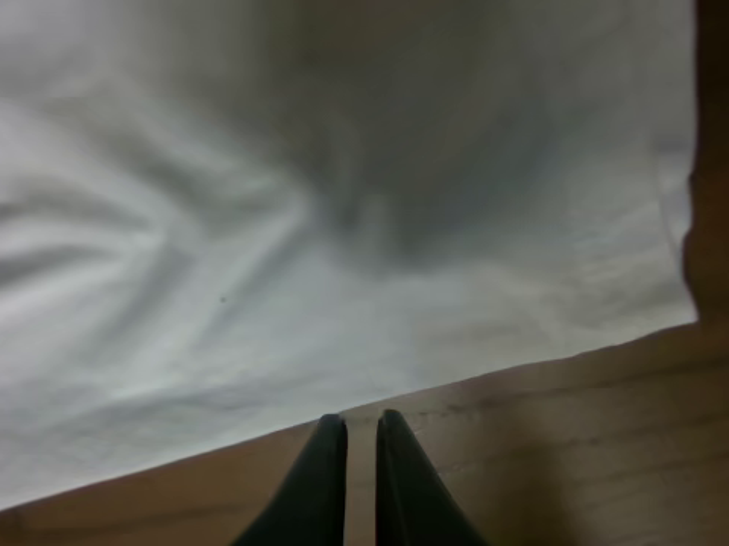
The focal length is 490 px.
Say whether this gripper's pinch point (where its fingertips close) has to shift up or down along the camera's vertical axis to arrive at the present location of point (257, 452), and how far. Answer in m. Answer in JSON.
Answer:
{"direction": "down", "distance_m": 0.024}

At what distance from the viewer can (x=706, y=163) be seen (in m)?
0.111

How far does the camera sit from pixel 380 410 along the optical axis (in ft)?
0.485

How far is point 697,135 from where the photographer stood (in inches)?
4.26

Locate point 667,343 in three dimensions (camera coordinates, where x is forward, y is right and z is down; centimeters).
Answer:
(13.0, 8.0, 1.9)

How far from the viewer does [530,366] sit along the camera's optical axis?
0.137 meters

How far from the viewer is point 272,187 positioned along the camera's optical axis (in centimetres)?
12.0

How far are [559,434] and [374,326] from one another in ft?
0.215

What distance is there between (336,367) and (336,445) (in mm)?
64

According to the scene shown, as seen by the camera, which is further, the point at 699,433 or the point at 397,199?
the point at 699,433

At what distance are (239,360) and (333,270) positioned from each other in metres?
0.041

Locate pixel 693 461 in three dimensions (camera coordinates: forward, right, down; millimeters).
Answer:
(146, 98, 56)

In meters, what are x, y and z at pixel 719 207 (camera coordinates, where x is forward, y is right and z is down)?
(0.114, 0.083, -0.015)

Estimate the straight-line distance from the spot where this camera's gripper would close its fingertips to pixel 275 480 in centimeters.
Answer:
8.3

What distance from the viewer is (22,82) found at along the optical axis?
0.114 m

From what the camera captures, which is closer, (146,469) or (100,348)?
(100,348)

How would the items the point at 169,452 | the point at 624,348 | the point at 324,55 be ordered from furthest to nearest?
the point at 169,452 > the point at 624,348 > the point at 324,55

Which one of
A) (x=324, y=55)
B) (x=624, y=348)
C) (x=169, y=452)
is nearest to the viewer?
(x=324, y=55)

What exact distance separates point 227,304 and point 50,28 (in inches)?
3.00

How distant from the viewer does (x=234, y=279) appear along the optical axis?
0.132 m

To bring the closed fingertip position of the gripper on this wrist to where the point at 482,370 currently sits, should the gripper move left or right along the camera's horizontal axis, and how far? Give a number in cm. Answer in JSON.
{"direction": "right", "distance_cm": 3.4}

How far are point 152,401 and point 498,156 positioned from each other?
125 mm

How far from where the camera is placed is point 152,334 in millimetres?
142

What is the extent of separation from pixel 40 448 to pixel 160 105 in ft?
0.424

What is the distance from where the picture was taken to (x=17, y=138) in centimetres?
12.0

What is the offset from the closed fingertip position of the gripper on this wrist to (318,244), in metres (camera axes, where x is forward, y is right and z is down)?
(0.031, -0.011, -0.042)

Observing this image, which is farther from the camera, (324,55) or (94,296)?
(94,296)
